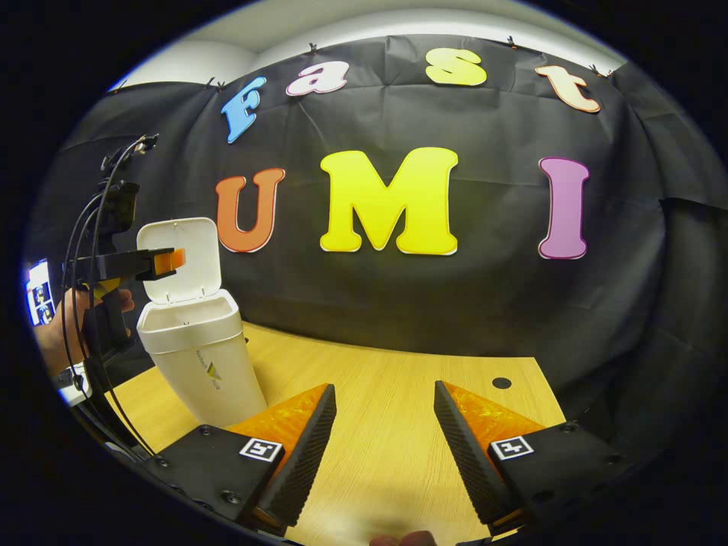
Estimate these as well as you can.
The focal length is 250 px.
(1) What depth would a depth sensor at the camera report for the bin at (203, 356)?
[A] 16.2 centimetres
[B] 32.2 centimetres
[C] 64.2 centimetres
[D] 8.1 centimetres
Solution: [B]
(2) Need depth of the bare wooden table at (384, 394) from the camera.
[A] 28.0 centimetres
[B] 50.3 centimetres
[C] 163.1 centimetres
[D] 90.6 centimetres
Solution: [B]
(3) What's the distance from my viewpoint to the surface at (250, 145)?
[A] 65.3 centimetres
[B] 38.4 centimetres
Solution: [A]
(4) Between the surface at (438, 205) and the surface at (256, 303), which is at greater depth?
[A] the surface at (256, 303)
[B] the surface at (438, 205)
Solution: [A]
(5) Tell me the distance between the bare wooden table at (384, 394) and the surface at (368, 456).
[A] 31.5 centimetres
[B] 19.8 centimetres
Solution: [B]
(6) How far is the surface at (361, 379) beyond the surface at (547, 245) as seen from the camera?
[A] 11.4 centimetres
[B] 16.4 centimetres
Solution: [A]
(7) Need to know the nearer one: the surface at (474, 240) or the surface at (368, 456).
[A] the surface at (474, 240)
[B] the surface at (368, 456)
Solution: [B]
